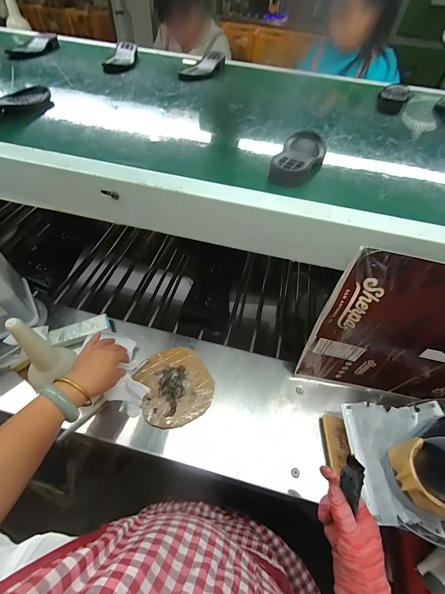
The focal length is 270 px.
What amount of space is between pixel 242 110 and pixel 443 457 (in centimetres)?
77.5

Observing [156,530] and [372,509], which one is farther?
[372,509]

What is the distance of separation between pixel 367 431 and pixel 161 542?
36.4 centimetres

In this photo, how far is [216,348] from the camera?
617 mm

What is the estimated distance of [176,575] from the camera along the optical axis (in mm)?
238

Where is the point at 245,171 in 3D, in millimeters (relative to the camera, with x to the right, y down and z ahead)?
(38, -212, 464)

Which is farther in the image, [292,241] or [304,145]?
[304,145]

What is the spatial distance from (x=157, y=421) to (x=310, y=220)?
428 millimetres

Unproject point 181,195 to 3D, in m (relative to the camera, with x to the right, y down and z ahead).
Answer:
(-0.059, -0.145, 0.392)

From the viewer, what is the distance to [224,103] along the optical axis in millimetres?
654

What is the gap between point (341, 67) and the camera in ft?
3.668

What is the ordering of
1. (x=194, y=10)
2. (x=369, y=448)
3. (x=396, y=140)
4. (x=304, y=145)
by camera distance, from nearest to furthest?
(x=369, y=448) → (x=304, y=145) → (x=396, y=140) → (x=194, y=10)

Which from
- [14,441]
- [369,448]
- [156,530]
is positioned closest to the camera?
[156,530]

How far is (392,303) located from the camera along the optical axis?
40.2cm

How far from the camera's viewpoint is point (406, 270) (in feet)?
1.194

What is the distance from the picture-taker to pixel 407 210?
0.410m

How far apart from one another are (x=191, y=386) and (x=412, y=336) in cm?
39.4

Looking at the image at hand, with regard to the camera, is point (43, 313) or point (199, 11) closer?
point (43, 313)

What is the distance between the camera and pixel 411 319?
16.31 inches

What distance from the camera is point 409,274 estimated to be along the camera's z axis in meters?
0.368

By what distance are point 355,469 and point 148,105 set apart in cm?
76.6

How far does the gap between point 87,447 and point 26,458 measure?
0.497 m

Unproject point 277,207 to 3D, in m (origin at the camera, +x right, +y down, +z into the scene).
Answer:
(0.075, -0.122, 0.373)
